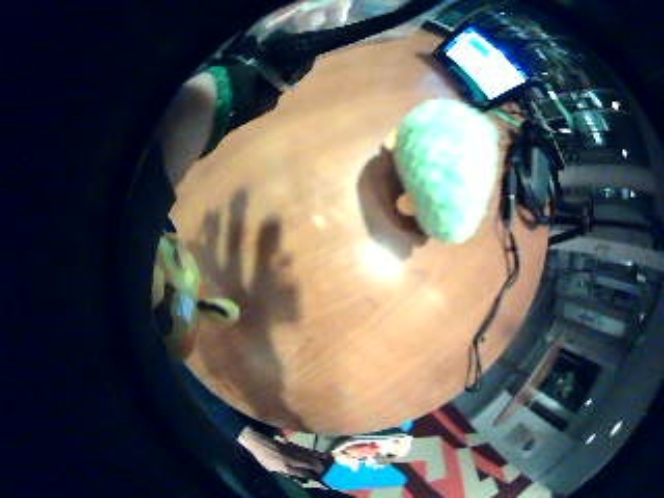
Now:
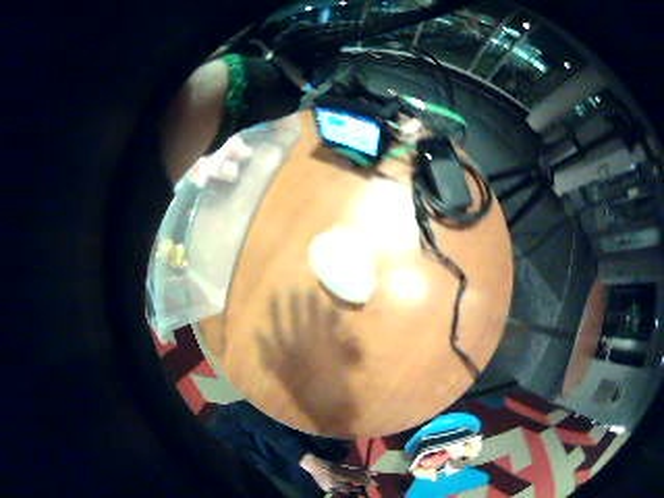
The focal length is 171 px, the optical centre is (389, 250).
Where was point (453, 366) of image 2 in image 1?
[459, 369]
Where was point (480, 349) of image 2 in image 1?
[488, 356]
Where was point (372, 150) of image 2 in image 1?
[491, 95]
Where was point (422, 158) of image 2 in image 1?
[525, 138]
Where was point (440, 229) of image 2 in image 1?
[515, 212]
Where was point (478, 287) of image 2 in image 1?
[516, 289]
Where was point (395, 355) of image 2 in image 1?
[419, 341]
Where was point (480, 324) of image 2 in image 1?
[500, 329]
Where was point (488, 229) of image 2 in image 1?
[539, 239]
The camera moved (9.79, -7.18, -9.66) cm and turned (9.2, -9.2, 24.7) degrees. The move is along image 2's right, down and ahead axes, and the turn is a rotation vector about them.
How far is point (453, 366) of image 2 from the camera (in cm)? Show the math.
Same point in image 1: (459, 369)
Lens distortion: too large to triangulate
Estimated depth ≈ 25.4 cm
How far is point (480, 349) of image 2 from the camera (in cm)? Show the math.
Same point in image 1: (488, 356)
Lens distortion: too large to triangulate
Estimated depth ≈ 26.5 cm
